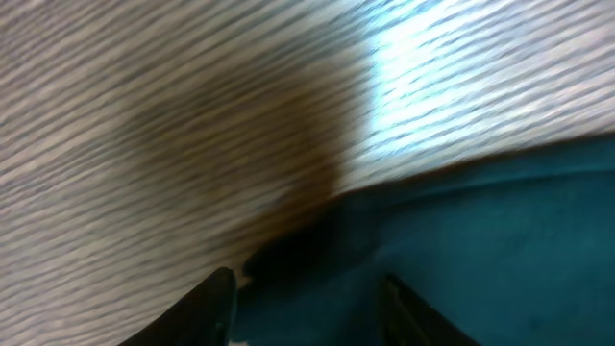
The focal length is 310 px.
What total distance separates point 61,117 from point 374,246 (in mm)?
119

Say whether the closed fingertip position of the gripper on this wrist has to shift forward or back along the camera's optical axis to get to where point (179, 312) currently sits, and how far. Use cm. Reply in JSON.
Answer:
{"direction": "back", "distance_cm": 3.0}

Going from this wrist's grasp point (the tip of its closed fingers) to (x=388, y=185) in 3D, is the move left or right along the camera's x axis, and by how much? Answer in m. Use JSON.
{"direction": "right", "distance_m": 0.029}

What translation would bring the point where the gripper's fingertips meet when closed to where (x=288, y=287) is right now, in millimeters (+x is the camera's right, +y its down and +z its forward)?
(-7, 10, 24)

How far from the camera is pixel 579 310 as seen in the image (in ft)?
0.374

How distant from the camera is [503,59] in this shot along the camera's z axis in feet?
0.316

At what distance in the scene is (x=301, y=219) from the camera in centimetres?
11.6

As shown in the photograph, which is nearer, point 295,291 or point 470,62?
point 470,62

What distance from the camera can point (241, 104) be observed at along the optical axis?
105 mm

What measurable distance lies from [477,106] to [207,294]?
0.098 metres

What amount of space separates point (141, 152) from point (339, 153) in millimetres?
71

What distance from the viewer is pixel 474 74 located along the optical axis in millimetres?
98

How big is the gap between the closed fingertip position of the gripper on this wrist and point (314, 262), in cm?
2.1

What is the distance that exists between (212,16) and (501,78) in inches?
3.65

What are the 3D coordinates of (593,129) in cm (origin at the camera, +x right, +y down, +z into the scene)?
(9.3, -1.5, 10.1)

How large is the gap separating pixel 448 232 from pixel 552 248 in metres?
0.036

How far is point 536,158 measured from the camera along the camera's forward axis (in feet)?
0.343

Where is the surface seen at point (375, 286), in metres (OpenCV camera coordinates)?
(0.025, 0.042, 0.115)

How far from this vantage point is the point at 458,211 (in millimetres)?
106

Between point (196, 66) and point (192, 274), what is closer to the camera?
point (196, 66)

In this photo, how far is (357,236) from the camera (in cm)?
11.1

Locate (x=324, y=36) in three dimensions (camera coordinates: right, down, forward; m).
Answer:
(0.005, -0.043, 0.097)

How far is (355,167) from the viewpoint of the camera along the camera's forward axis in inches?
4.30

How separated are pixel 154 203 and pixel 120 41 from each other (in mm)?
57

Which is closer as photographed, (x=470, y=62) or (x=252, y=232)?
(x=470, y=62)
